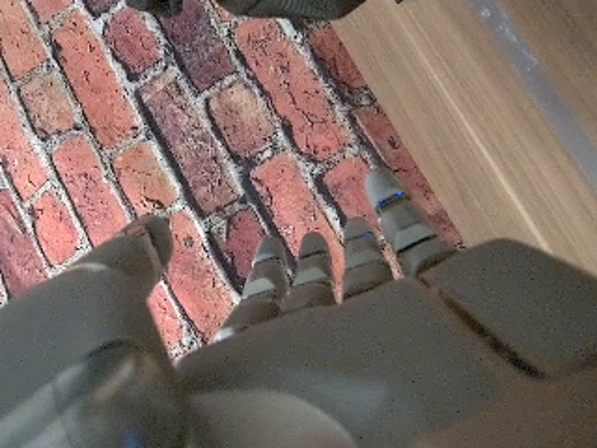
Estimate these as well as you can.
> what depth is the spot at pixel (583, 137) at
22.3 cm.
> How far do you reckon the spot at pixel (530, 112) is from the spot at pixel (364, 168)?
24.6 cm.
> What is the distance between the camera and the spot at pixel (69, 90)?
50.3 cm.
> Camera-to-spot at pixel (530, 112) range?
25.1 cm.
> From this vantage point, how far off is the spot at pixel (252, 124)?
49.1 cm.
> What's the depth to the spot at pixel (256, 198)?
48.7 cm.
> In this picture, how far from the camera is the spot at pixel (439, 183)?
45.9 cm.
